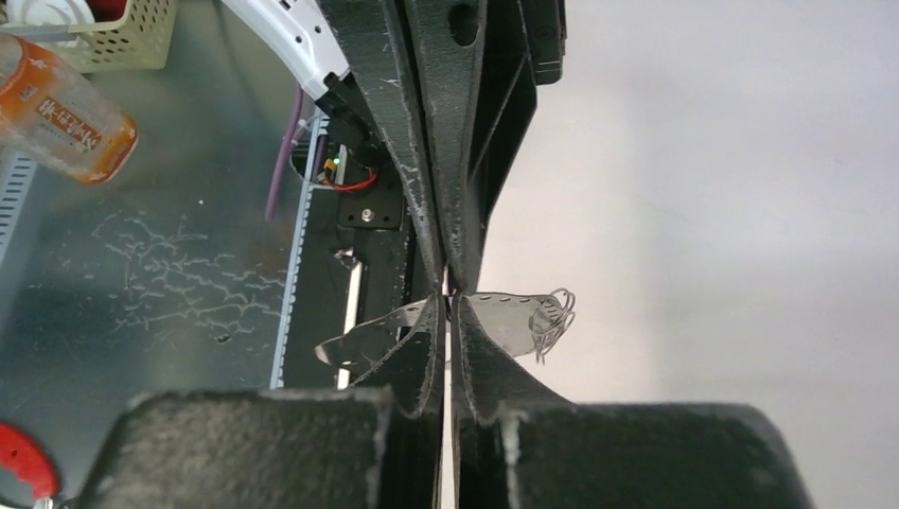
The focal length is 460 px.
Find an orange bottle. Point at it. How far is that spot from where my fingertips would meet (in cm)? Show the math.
Where the fingertips would meet: at (448, 306), depth ~ 14.9 cm
Orange bottle: at (64, 124), depth ~ 46.0 cm
Forward = object depth - fingertip depth = 46.0 - 14.9 = 31.1 cm
Right of the fingertips ~ -39.4 cm
Down from the fingertips ~ -14.9 cm
Straight-line distance = sqrt(forward**2 + right**2 + down**2) = sqrt(31.1**2 + (-39.4)**2 + (-14.9)**2) = 52.4 cm
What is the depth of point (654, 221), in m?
0.51
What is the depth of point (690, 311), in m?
0.48
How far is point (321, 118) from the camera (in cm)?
55.5
